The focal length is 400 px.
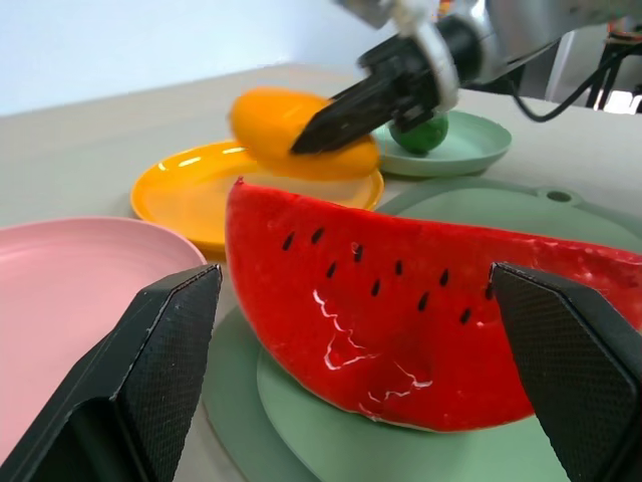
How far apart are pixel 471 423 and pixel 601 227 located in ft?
0.736

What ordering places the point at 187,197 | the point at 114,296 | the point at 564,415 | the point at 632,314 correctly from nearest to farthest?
the point at 564,415, the point at 632,314, the point at 114,296, the point at 187,197

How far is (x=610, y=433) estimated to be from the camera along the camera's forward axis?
0.061m

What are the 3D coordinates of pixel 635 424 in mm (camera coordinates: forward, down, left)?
(57, 26, -46)

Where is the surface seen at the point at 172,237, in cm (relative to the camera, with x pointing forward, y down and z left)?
(22.5, -0.3, 8.5)

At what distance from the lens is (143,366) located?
63 millimetres

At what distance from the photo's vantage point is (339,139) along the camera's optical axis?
0.871ft

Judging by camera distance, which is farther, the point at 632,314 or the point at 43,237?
the point at 43,237

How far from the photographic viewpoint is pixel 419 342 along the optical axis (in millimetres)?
136

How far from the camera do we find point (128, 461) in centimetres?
6.0

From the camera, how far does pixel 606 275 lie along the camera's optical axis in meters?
0.114

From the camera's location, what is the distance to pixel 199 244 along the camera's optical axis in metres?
0.239

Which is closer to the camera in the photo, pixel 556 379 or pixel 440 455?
pixel 556 379

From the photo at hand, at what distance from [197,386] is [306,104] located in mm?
221

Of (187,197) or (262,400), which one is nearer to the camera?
(262,400)

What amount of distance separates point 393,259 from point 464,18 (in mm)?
204

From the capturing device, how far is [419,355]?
0.448ft

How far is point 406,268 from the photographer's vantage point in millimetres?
138

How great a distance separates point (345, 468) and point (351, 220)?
8.7 centimetres

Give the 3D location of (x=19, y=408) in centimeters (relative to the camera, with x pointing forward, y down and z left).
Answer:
(16.0, 6.8, 12.4)

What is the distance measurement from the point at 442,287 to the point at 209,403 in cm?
10.5

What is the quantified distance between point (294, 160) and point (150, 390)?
229 millimetres

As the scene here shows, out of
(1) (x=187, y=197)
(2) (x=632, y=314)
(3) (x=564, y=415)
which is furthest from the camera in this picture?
(1) (x=187, y=197)
